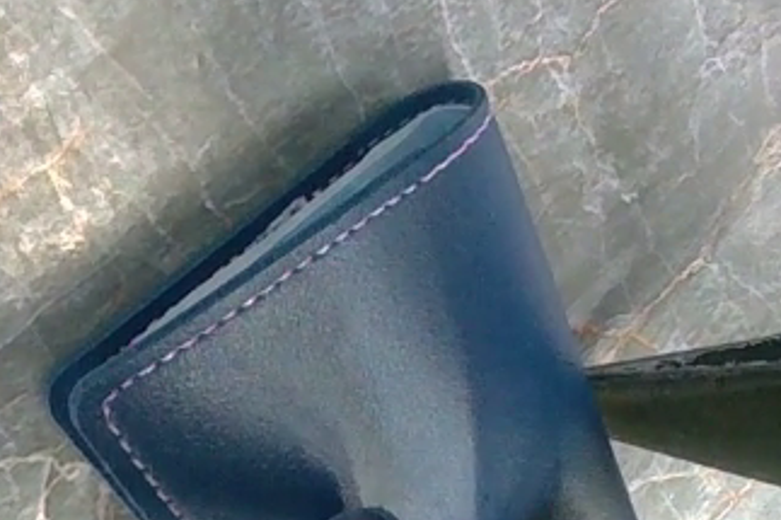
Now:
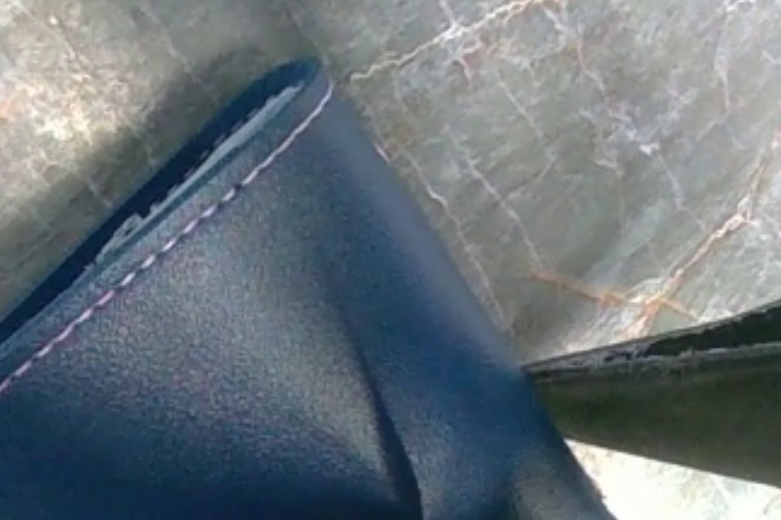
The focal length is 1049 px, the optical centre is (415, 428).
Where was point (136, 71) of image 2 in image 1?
[197, 111]
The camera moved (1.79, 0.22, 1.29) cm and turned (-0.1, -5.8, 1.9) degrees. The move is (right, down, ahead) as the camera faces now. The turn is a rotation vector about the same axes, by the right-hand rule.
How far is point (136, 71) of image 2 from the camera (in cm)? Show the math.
In image 1: (197, 111)
Lens distortion: small
Without the rotation = (197, 111) rotated by (0.1, 5.8, -1.9) degrees = (296, 120)
Parallax in x = 296 - 136 = 160 px
Pixels from centre = 296 - 415 = -119 px
Depth = (focal length × move right - pixels from centre × move ahead) / parallax = (1049 × 1.79 - (-119) × 1.29) / 160 = (1877.71 - (-153.51)) / 160 = 2031.22 / 160 = 12.7 cm
